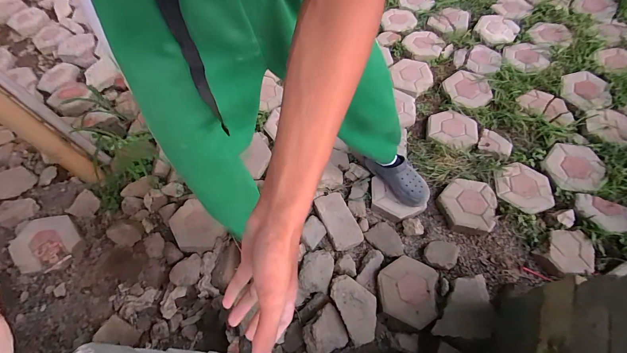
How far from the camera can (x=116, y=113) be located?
58.22 inches

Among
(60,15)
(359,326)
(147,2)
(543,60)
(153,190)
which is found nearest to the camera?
(147,2)

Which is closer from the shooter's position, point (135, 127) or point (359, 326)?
point (359, 326)

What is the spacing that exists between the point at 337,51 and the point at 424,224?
96.7 cm

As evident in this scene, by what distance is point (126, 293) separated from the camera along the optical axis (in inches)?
41.37

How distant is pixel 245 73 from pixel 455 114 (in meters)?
1.103

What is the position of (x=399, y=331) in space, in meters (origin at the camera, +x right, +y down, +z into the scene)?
(0.257, 0.466, 0.935)

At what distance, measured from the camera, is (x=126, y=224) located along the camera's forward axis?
1149mm

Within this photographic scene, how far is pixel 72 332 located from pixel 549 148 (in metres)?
1.785

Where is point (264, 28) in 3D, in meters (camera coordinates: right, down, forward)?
(-0.071, -0.212, 0.444)

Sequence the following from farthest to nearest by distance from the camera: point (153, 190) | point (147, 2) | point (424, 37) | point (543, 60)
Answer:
point (424, 37) > point (543, 60) > point (153, 190) > point (147, 2)

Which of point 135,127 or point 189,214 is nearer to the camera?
point 189,214

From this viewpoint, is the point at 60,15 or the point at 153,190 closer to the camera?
the point at 153,190

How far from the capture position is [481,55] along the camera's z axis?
1.447 metres

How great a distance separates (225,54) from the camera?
0.463 meters

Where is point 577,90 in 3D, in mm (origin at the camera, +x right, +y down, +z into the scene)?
(1144, -371, 1347)

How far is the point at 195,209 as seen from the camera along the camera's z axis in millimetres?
1162

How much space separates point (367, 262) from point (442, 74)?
96.8 centimetres

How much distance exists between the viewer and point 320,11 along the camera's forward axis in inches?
10.76

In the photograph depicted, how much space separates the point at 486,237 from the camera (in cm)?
107.2

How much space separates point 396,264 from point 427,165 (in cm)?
42.9

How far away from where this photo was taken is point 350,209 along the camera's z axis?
1155mm

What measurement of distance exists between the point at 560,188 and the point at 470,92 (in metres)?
0.524
